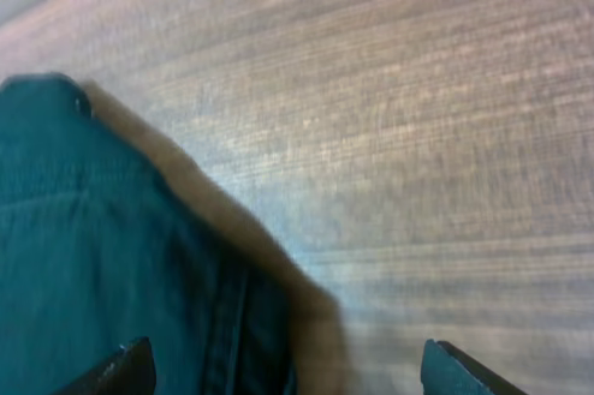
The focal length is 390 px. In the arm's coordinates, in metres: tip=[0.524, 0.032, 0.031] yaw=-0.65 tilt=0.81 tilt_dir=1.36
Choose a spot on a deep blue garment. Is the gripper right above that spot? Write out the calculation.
Deep blue garment: at (72, 263)
Spot straight below the gripper: (346, 351)
Offset right in the image ≈ -0.098 m
Offset up in the image ≈ 0.030 m
Image right, in the arm's axes = (cos(yaw), sin(yaw)) = (cos(-0.65), sin(-0.65)) = (0.796, -0.605)
Image up, in the arm's axes = (-sin(yaw), cos(yaw)) = (0.605, 0.796)
Move = offset right · image right + offset up · image up = -0.098 · (0.796, -0.605) + 0.030 · (0.605, 0.796) = (-0.060, 0.083) m
Goal = tip + move = (0.524, 0.032) + (-0.060, 0.083) = (0.464, 0.115) m
Length of the move = √((-0.060)² + 0.083²) = 0.102 m
Lined up (within 0.02 m)? 0.102 ≥ 0.02, so no
